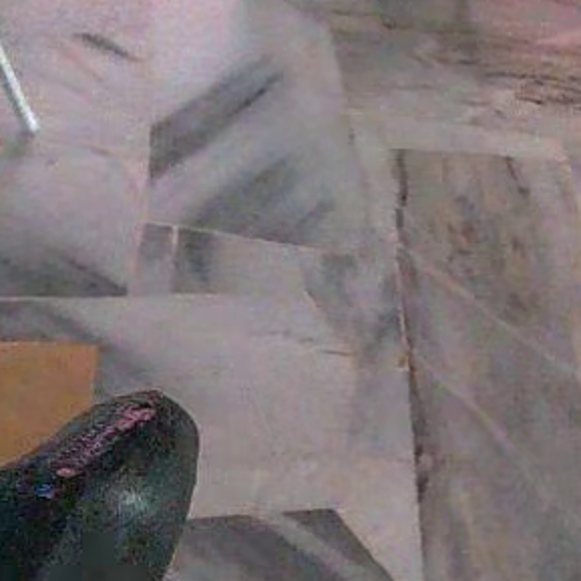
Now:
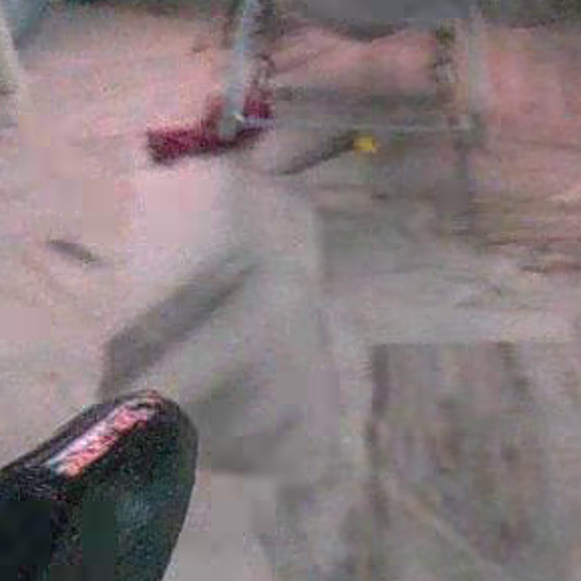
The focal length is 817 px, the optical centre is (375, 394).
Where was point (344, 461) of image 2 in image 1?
[378, 239]
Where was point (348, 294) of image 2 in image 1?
[367, 105]
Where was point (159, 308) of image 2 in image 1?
[195, 102]
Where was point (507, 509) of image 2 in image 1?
[518, 285]
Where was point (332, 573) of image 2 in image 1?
[375, 323]
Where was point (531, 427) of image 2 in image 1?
[534, 224]
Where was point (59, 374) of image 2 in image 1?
[108, 151]
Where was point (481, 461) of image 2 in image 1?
[494, 247]
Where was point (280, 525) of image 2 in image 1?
[328, 284]
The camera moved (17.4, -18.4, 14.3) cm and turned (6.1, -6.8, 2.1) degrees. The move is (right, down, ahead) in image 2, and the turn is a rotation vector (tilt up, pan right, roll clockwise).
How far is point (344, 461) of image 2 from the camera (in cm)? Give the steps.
Same point in image 1: (378, 239)
Lens distortion: small
With the camera's turn undone = (378, 239) rotated by (-6.1, 6.8, -2.1) degrees = (471, 325)
Disparity in y = 325 − 461 = -136 px
Pixels from centre = 325 − 394 = -69 px
Depth = (focal length × move down − pixels from centre × move ahead) ÷ disparity = (817 × (-18.4) − (-69) × 14.3) ÷ (-136) = (-15032.8 − (-986.7)) ÷ (-136) = -14046.1 ÷ (-136) = 103.3 cm
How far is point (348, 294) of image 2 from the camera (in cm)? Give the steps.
Same point in image 1: (367, 105)
Lens distortion: small
With the camera's turn undone = (367, 105) rotated by (-6.1, 6.8, -2.1) degrees = (454, 197)
Disparity in x = 454 − 348 = 106 px
Pixels from centre = 454 − 375 = 79 px
Depth = (focal length × move right − pixels from centre × move ahead) ÷ disparity = (817 × 17.4 − 79 × 14.3) ÷ 106 = (14215.8 − 1129.7) ÷ 106 = 13086.1 ÷ 106 = 123.5 cm
